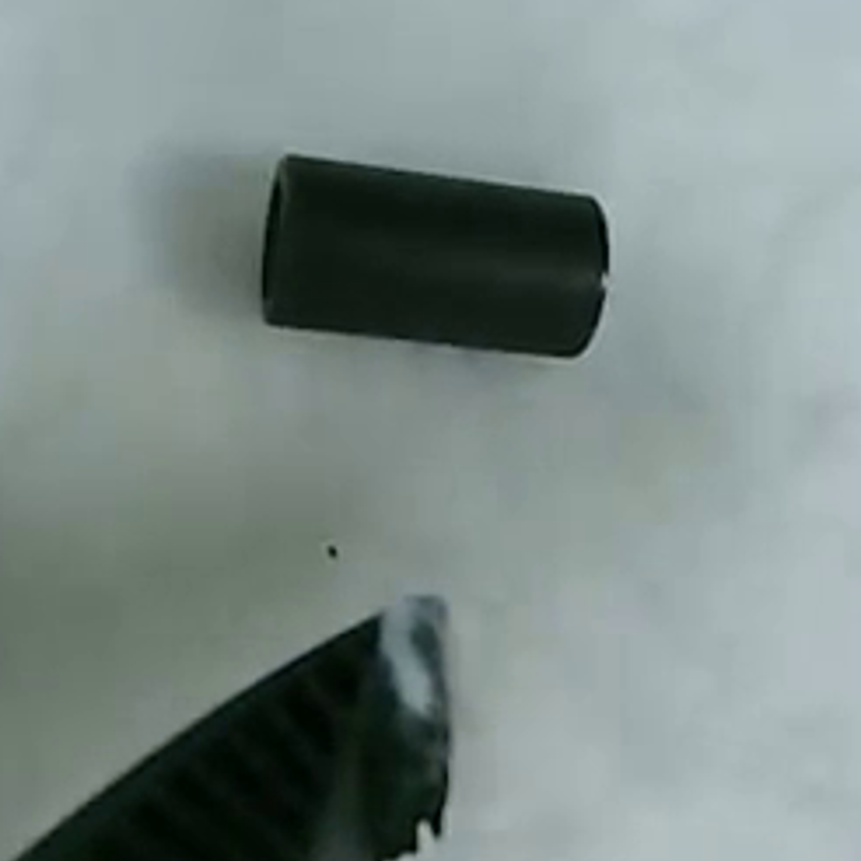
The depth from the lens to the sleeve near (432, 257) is 16.3 centimeters.
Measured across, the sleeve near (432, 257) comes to 1.8 centimeters.
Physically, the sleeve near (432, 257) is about 3.7 centimeters in length.
